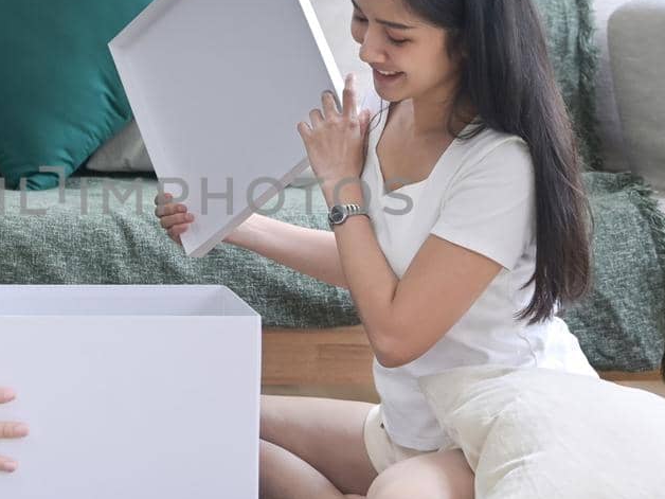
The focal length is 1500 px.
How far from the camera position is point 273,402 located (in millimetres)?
1981

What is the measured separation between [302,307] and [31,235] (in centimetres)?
42

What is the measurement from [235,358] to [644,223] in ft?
3.35

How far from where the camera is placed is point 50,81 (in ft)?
8.41

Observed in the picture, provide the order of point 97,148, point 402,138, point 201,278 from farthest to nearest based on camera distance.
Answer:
point 97,148, point 201,278, point 402,138

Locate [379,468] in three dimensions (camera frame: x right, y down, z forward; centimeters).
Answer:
(6, 27, 184)

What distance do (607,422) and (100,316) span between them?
556mm

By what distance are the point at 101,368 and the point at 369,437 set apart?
17.9 inches

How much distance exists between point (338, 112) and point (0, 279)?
73 cm

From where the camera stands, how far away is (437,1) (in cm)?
163

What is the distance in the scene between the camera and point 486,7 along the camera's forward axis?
5.39 ft

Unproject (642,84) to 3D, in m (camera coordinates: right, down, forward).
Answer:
(0.52, -0.28, 2.61)

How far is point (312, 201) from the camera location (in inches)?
96.6

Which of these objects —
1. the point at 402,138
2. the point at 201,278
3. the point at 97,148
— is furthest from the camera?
the point at 97,148

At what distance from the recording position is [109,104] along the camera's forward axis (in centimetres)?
261

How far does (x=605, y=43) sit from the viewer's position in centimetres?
282

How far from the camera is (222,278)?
2231 millimetres

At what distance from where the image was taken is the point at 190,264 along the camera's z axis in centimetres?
222

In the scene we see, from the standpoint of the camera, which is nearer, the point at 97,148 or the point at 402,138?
the point at 402,138

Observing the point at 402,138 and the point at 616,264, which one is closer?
the point at 402,138

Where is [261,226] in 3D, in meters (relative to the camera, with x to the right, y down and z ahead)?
(-0.09, -0.03, 1.95)

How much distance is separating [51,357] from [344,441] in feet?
1.72

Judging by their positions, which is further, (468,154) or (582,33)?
(582,33)
